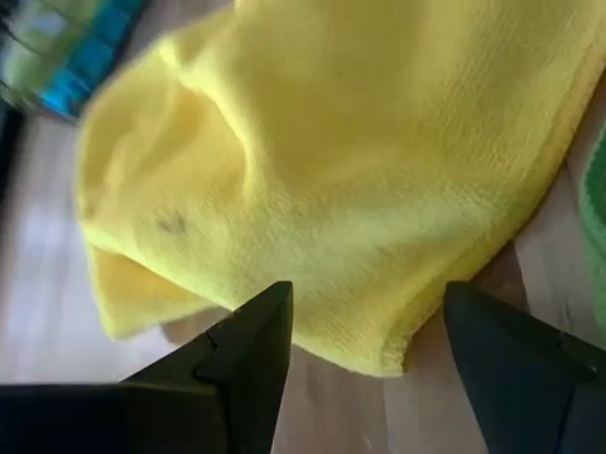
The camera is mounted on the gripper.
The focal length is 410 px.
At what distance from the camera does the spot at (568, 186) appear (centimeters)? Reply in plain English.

Depth: 9.9 centimeters.

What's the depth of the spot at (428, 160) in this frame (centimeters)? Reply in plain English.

The camera is 11.7 centimeters from the spot at (428, 160).

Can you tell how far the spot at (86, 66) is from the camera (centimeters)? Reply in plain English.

It's 30.6 centimeters away.

